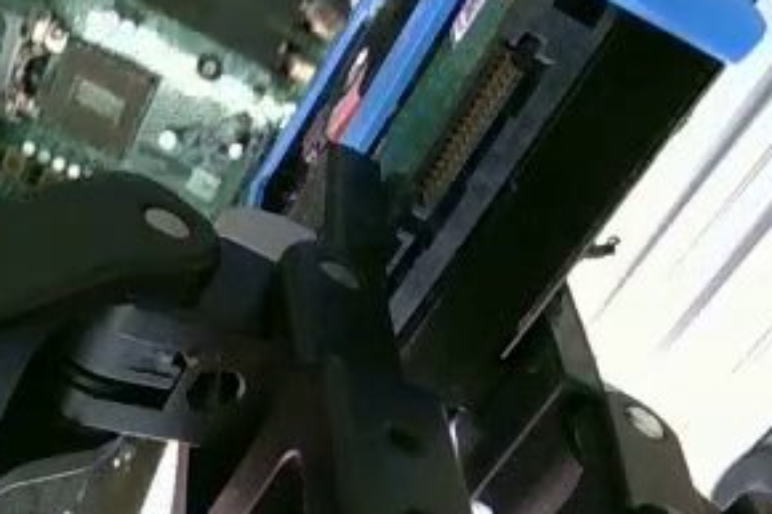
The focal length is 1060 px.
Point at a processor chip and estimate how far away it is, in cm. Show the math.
Position in the image: (97, 97)
Endpoints: (52, 77), (142, 118)
Size in pixels = sqrt((142 - 52)**2 + (118 - 77)**2) = 99 px
Actual size ~ 4.2 cm
Distance from the camera = focal length * actual size / size in pixels = 1060 * 4.2 / 99 = 45.0 cm
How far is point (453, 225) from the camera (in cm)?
13.1
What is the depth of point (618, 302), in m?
0.510
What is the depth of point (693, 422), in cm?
54.1
